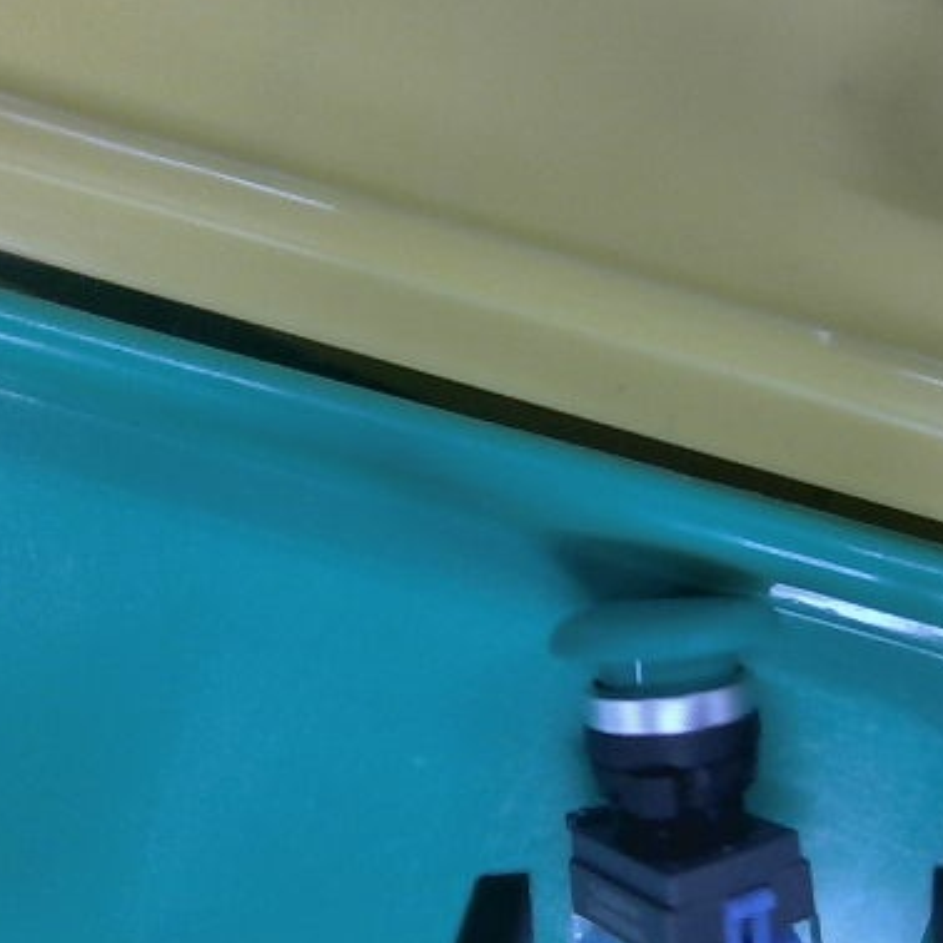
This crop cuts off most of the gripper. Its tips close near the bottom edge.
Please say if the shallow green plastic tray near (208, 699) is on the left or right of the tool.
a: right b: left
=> b
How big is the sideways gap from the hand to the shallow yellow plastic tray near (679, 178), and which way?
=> Left by 0.2 inches
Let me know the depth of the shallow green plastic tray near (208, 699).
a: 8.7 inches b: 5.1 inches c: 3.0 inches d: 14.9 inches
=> a
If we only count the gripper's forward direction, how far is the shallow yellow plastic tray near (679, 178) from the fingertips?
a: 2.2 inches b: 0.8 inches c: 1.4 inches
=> a
